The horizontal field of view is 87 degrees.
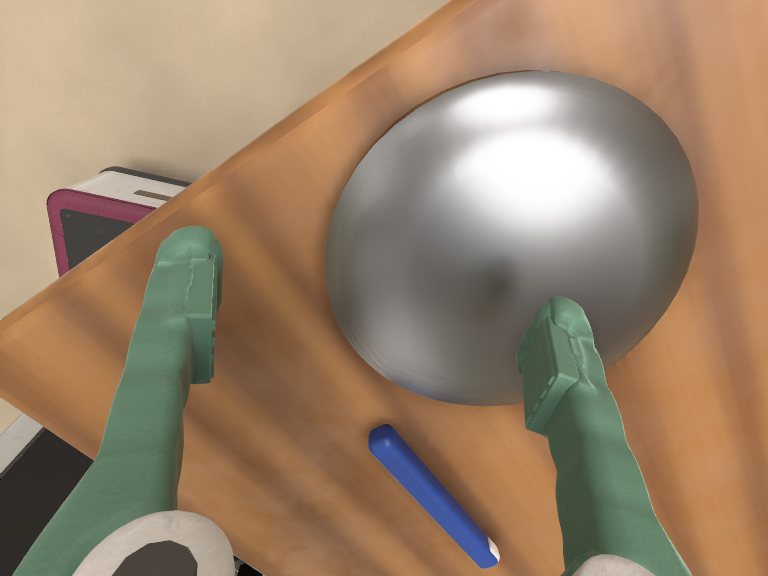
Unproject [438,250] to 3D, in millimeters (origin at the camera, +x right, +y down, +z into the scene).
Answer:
(21, -14, 157)

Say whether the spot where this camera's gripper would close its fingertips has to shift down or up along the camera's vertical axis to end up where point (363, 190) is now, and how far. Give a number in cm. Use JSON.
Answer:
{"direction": "up", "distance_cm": 4.0}

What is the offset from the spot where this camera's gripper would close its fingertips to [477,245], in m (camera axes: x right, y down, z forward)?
(0.036, -0.020, 0.020)

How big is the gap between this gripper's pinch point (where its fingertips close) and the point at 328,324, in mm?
69

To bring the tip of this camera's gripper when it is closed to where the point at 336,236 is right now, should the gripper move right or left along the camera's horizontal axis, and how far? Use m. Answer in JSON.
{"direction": "left", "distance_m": 0.018}

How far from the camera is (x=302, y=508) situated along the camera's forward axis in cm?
27.2

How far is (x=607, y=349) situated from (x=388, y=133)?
13.5cm

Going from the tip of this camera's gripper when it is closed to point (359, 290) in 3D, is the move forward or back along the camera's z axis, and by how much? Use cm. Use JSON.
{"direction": "forward", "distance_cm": 3.4}

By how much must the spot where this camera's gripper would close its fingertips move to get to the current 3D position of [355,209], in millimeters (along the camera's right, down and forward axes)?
(-10, -34, 19)

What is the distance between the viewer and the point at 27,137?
884mm

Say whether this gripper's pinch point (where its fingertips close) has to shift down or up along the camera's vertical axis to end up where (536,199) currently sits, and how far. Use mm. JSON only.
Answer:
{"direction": "up", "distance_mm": 36}

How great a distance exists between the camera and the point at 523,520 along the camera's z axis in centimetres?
28.0

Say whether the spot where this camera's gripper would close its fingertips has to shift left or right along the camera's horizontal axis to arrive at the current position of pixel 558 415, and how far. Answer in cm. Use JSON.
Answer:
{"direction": "right", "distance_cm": 4.6}

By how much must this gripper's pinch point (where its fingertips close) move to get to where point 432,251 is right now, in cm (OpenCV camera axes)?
(1.9, -1.8, 2.1)

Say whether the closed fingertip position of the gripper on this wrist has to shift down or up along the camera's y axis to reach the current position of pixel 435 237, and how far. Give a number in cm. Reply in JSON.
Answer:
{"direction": "up", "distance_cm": 2.3}

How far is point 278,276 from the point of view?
7.27 inches

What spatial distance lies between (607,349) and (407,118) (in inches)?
5.26

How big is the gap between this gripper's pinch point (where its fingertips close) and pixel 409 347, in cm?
5.1

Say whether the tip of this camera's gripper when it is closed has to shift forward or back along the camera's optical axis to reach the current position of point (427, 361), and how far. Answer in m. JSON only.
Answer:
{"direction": "forward", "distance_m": 0.048}

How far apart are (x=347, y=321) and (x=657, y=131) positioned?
137mm
